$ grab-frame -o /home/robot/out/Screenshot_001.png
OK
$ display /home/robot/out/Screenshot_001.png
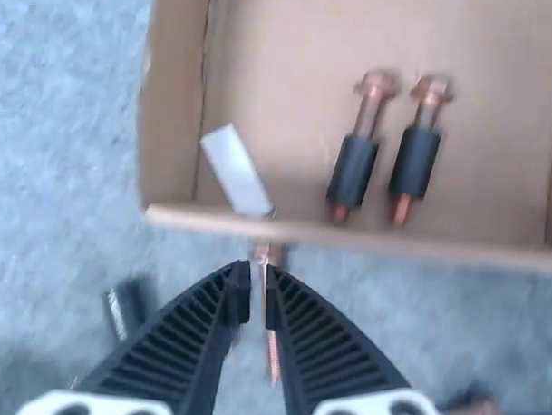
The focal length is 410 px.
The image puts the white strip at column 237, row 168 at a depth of twenty-one centimetres.
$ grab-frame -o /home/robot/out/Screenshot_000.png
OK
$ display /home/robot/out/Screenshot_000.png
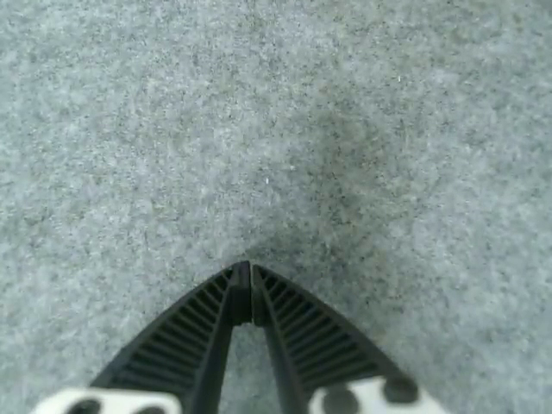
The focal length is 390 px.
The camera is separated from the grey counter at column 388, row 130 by eighteen centimetres.
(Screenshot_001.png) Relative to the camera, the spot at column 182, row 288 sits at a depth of twenty-two centimetres.
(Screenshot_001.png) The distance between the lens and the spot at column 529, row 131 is twenty-one centimetres.
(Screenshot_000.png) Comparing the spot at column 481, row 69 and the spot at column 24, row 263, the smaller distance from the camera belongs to the spot at column 24, row 263.
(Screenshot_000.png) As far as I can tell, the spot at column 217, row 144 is seventeen centimetres from the camera.
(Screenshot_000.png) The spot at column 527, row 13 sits twenty centimetres from the camera.
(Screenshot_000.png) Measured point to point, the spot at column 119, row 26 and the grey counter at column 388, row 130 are fourteen centimetres apart.
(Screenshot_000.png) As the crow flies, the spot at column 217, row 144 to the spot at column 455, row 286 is twelve centimetres.
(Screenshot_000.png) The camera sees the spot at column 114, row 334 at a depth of fifteen centimetres.
